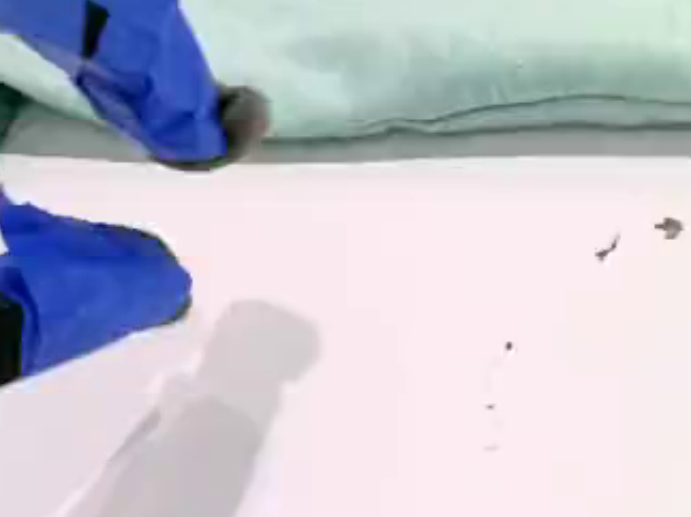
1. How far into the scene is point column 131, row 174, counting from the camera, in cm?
18.0 cm
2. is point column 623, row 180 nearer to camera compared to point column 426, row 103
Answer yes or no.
yes
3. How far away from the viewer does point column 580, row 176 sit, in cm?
14.0 cm
